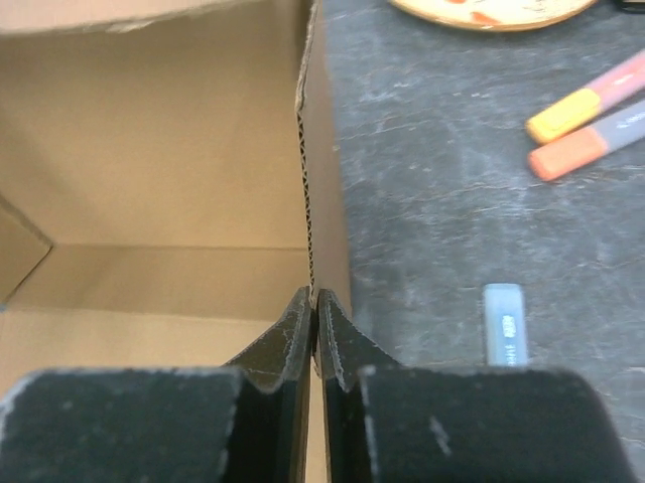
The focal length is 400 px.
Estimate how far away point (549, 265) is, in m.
0.257
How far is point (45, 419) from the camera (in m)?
0.031
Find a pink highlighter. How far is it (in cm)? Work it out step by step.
Position in the image: (623, 81)
Edge pixels: (584, 87), (600, 113)
Span in the image = √((600 - 584)² + (113 - 87)²) = 31 px
Real span ≈ 2.2 cm
Distance from the camera = focal length × real span / span in the image = 400 × 2.2 / 31 = 28.4 cm
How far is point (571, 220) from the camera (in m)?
0.263
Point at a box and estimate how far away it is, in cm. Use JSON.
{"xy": [164, 231], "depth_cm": 28.9}
